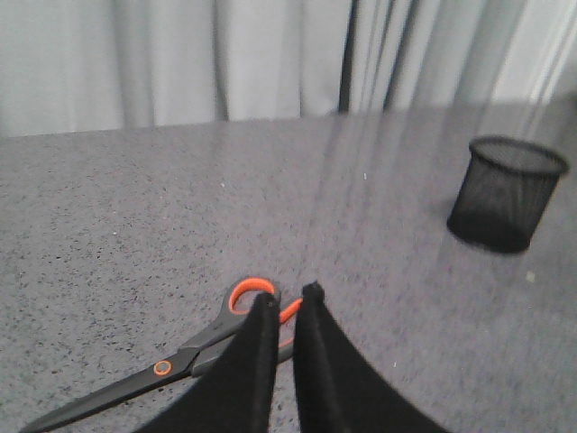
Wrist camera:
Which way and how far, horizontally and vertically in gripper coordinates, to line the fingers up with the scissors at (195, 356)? The alignment correction needed for the scissors at (195, 356) in the end effector's frame is 0.059 m to the left and 0.125 m down.
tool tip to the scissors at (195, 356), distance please The scissors at (195, 356) is located 0.196 m from the end effector's fingertips.
